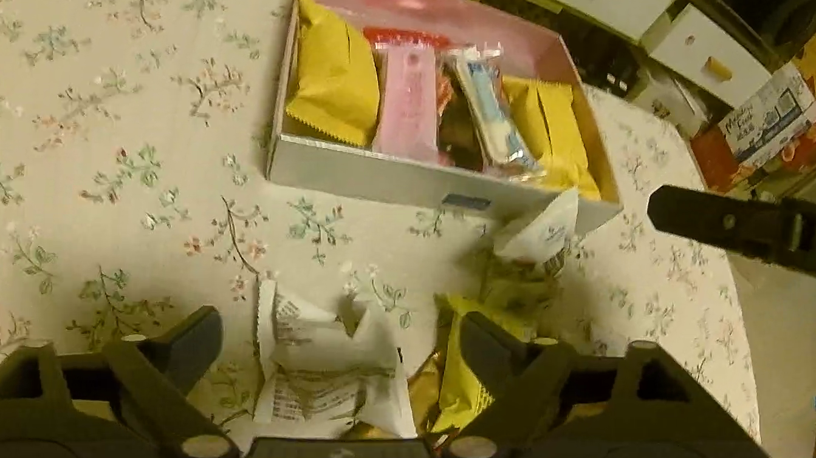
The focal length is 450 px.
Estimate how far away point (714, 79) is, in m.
0.81
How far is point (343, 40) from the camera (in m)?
0.28
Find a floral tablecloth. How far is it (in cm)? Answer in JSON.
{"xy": [51, 137], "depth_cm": 24.1}
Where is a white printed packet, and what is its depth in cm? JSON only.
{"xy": [330, 373], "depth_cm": 19.6}
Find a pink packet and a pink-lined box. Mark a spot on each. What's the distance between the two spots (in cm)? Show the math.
Pink packet: pixel (409, 101), depth ≈ 27.6 cm
Pink-lined box: pixel (415, 176), depth ≈ 26.3 cm
Difference across the image ≈ 4.9 cm
Depth difference = 27.6 − 26.3 = 1.3 cm
Total distance = √(difference across the image² + depth difference²) = √(4.9² + 1.3²) = 5.1 cm
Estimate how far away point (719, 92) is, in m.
0.84
